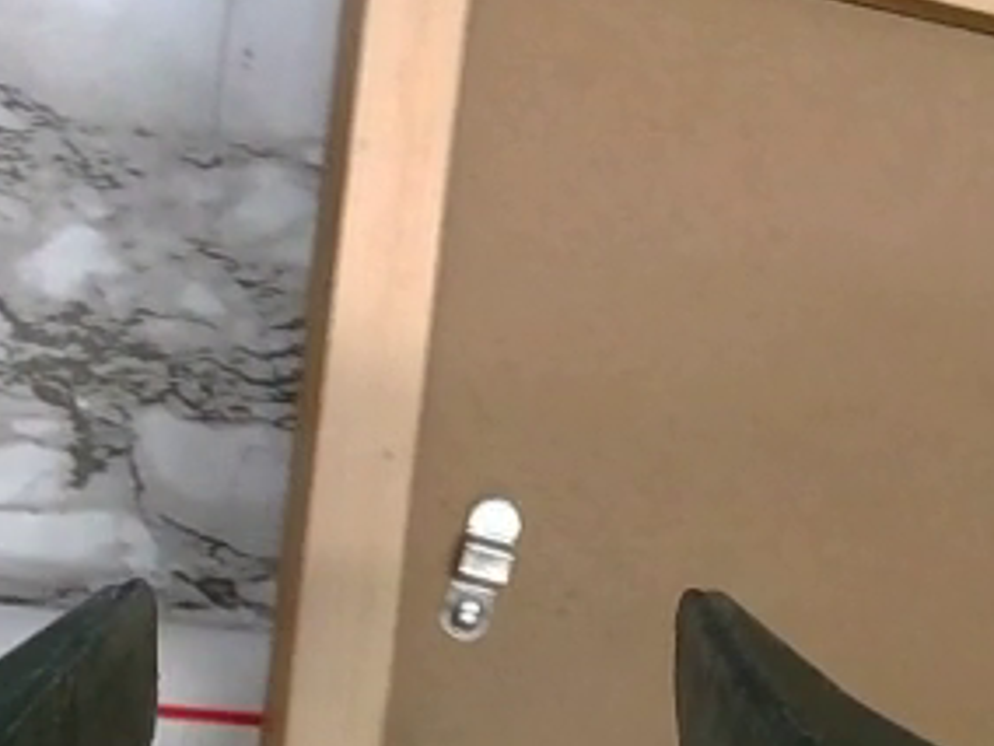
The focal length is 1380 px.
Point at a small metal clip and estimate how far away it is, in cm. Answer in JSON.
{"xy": [484, 562], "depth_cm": 21.7}
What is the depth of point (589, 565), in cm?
22.3
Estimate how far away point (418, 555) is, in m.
0.213
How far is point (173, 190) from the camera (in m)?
0.243
